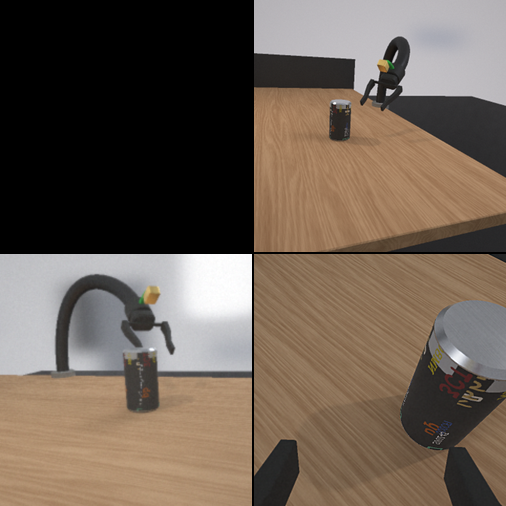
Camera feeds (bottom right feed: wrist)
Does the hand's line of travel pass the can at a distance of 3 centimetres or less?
no
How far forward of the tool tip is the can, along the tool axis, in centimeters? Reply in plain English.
The can lies ahead of the gripper tips, along the gripper axis, by 3.7 centimetres.
